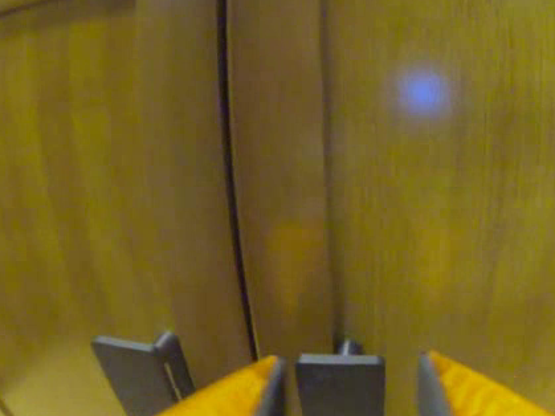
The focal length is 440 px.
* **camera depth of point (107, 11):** 132 millimetres
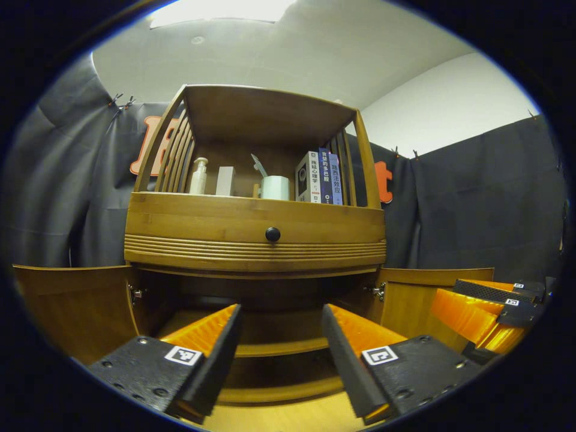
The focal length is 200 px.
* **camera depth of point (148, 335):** 240 millimetres
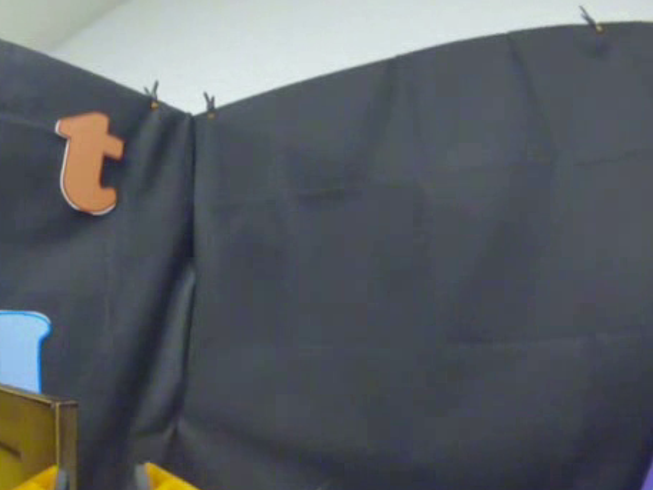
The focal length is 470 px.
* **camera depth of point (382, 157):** 1060 millimetres
